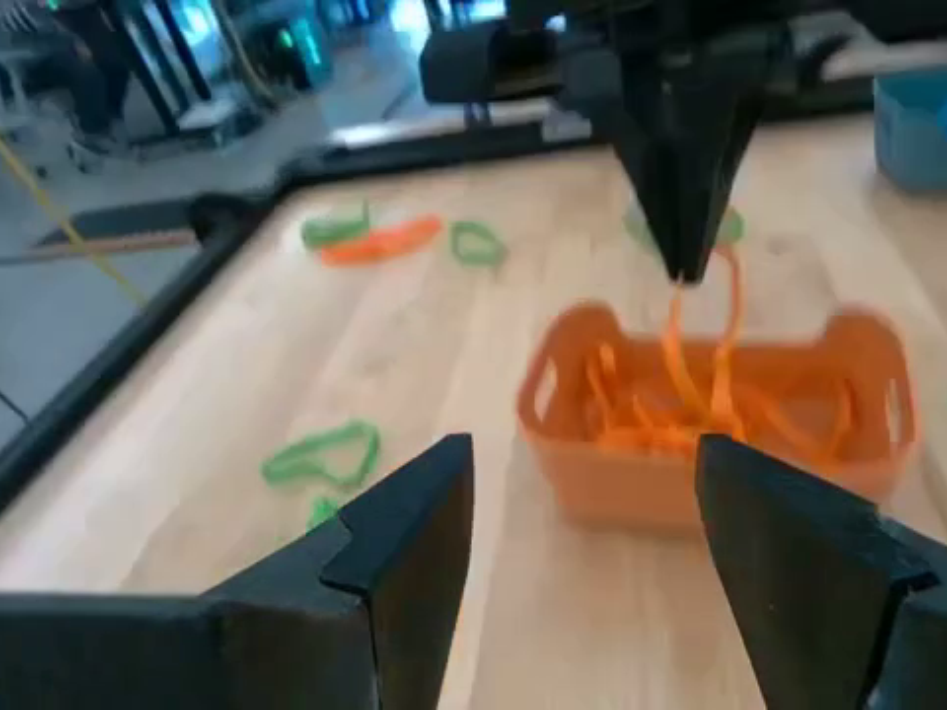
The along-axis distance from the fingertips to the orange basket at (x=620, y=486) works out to 13 centimetres.
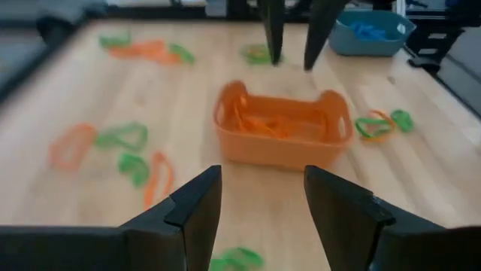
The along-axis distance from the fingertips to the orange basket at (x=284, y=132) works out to 21 centimetres.
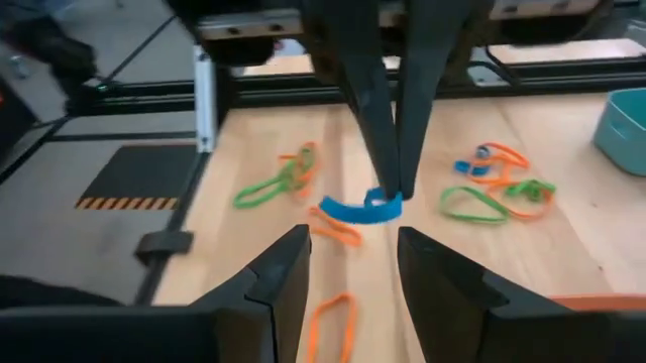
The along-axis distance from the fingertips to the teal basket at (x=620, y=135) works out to 28 centimetres.
